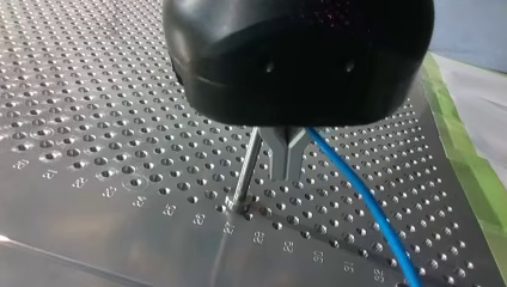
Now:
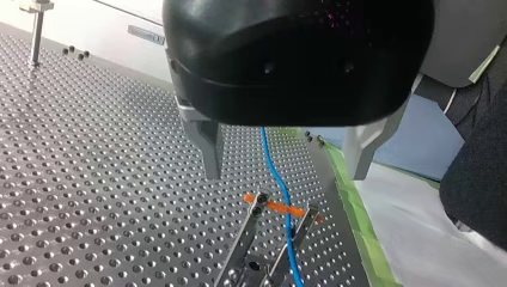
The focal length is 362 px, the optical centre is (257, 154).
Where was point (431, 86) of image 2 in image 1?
out of view
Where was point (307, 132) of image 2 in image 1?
hidden
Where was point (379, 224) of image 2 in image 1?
[467, 111]
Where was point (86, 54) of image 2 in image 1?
out of view
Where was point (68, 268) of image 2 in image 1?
[138, 105]
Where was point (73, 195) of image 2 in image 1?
[145, 59]
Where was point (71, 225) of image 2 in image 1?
[142, 79]
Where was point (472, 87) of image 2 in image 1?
out of view
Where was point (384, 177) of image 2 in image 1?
[480, 76]
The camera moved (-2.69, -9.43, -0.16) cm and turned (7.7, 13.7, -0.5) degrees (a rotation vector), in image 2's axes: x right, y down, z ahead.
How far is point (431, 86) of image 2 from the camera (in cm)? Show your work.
Match in image 1: out of view, so can't triangulate
Estimated depth ≈ 134.8 cm
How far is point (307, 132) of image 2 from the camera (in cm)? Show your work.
Match in image 1: hidden, so can't triangulate
Estimated depth ≈ 82.6 cm
